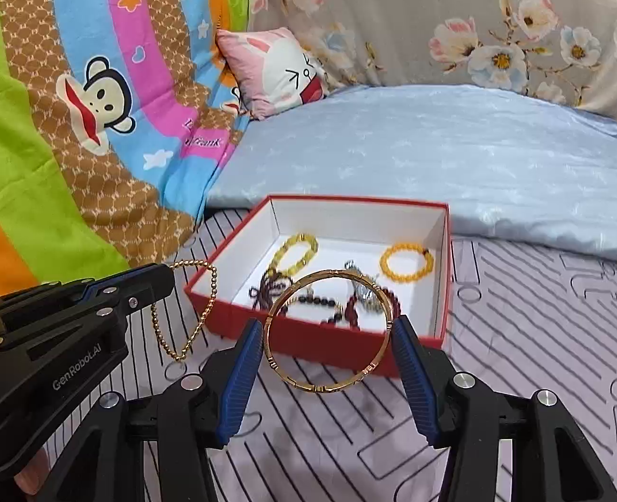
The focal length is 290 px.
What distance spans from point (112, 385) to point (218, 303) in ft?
0.59

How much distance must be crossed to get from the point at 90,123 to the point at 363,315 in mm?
532

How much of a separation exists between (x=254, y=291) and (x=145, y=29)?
2.150 feet

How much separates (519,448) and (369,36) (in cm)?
114.7

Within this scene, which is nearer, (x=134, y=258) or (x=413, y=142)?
(x=134, y=258)

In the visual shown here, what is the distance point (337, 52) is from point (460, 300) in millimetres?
1039

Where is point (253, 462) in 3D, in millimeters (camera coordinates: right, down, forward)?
(-46, 166, 187)

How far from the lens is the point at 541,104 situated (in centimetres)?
68.2

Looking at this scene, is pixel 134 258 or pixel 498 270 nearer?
pixel 498 270

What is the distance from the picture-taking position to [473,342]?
231 mm

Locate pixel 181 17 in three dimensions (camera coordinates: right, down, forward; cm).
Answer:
(-34.5, -60.4, 53.7)

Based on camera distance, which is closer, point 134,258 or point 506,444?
point 506,444

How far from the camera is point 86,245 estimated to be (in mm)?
347

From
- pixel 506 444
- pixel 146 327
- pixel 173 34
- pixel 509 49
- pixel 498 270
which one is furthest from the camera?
pixel 509 49

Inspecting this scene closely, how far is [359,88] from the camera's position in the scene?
3.195ft

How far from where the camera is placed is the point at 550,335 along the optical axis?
207 mm

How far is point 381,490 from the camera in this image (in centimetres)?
15.4

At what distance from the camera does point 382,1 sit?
0.72 m

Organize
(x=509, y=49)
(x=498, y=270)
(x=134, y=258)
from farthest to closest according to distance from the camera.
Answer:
(x=509, y=49) > (x=134, y=258) > (x=498, y=270)

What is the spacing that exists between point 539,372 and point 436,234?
19.6 centimetres

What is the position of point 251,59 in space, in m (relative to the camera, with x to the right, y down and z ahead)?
(-0.189, -0.601, 0.784)

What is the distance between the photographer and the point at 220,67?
30.63 inches

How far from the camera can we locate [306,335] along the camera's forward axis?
0.22m
